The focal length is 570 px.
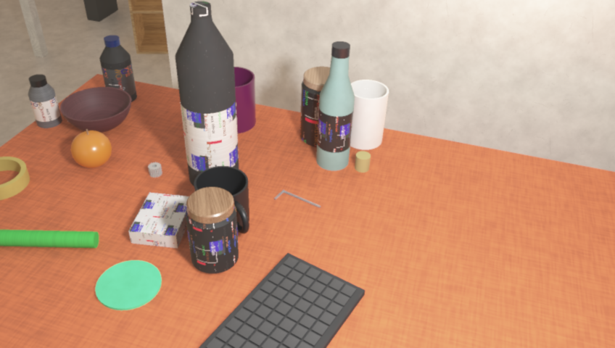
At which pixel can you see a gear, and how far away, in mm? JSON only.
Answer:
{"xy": [154, 170], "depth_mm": 985}

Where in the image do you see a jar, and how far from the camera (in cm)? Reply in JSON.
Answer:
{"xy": [212, 230], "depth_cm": 76.1}

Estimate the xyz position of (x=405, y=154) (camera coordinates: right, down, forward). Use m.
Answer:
(0.186, -0.038, 1.078)

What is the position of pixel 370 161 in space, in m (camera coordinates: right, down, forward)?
(0.117, -0.024, 1.055)

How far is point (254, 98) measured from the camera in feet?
3.62

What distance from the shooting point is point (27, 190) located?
3.132 ft

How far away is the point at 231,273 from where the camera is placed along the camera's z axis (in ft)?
2.69

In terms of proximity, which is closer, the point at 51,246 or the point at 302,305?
the point at 302,305

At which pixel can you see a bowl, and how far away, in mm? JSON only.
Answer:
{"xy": [96, 108], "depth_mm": 1147}

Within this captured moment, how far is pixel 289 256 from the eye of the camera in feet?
2.73

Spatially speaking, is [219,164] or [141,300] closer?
[141,300]

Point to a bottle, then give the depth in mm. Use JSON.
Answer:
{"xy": [43, 102], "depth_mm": 1074}

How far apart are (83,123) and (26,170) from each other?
0.14m

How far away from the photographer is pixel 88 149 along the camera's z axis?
969mm

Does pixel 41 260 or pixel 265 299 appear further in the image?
pixel 41 260

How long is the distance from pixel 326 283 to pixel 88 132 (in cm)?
50.2

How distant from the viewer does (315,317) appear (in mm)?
743

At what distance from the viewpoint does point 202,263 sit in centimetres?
80.2

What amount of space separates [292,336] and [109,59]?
2.315 ft

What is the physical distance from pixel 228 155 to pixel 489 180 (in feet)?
1.54

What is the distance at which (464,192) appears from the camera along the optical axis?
99.0 centimetres
